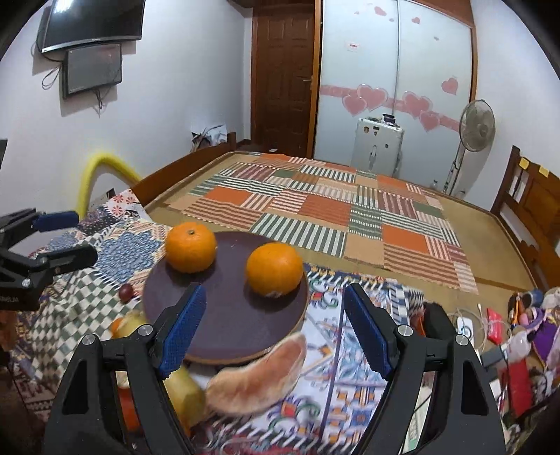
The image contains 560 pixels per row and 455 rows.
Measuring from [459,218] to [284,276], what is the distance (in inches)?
43.80

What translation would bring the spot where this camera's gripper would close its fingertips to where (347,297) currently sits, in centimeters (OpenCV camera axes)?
(3.9, -0.1, -2.0)

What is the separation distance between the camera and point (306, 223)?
70.7 cm

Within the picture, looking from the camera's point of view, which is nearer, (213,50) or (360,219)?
(360,219)

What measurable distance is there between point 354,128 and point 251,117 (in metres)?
1.441

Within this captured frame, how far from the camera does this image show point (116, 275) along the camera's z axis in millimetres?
261

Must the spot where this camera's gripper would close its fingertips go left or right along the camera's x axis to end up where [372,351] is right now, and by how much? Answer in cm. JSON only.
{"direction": "right", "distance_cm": 4.0}

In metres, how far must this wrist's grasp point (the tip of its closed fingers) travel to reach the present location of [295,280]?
0.093

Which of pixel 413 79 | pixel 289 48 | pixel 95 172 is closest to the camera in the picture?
pixel 95 172

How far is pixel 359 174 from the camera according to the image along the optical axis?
1107 millimetres

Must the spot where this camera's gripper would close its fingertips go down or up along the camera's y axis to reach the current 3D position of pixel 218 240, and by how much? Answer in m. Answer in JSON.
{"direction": "up", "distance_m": 0.025}

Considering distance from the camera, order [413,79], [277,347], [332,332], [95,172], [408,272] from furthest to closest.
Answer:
[413,79] → [95,172] → [408,272] → [332,332] → [277,347]

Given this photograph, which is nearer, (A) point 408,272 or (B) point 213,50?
(A) point 408,272

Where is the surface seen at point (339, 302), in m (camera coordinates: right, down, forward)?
(0.080, 0.085, 0.246)

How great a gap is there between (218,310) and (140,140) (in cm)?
153.6

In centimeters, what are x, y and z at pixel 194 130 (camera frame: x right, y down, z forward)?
(-74.2, -95.5, 178.2)

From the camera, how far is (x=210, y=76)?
5.534 ft

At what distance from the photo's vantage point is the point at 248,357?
0.163 meters

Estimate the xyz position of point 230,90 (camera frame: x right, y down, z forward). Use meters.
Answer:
(-0.497, -1.659, 2.099)

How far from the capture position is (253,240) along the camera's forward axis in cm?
30.5

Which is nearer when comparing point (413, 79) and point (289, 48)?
point (413, 79)

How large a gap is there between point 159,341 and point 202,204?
777 mm

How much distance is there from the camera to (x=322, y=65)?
4.885 feet

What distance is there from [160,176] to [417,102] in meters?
2.036

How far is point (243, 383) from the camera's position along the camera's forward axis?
135 millimetres

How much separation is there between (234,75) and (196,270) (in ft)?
8.720

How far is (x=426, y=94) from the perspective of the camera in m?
1.245
